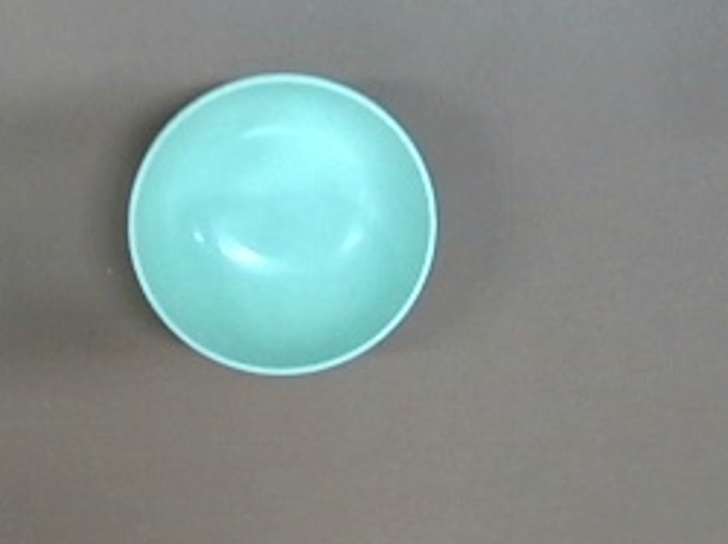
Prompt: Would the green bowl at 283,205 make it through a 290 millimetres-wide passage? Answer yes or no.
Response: Yes.

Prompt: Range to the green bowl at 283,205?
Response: Around 53.2 centimetres.

